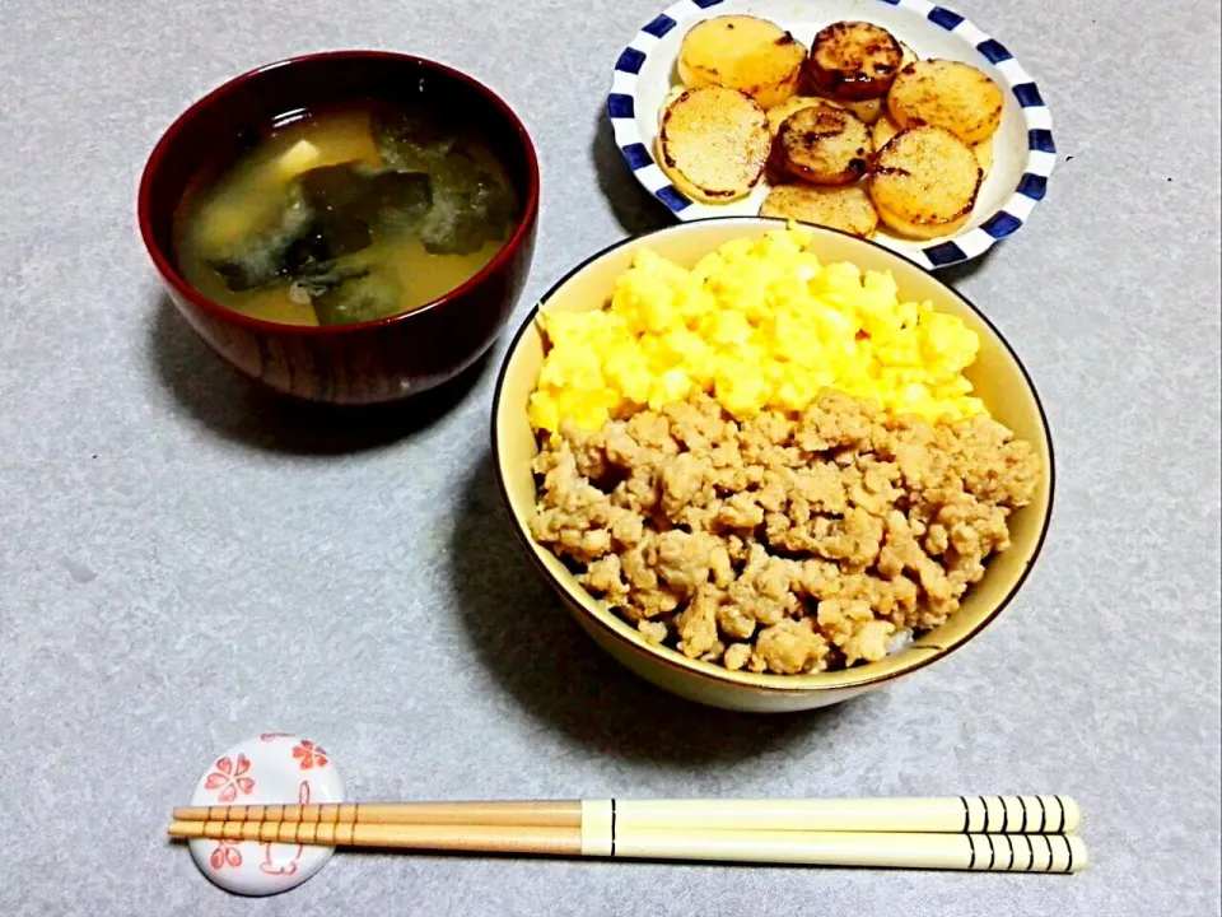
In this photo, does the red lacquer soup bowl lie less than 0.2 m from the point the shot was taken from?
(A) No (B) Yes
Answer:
(A) No
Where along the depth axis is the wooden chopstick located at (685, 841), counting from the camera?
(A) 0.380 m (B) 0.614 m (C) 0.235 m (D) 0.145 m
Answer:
(A) 0.380 m
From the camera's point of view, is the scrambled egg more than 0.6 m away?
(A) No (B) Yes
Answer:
(A) No
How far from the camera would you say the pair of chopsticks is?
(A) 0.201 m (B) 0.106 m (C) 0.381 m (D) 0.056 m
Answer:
(C) 0.381 m
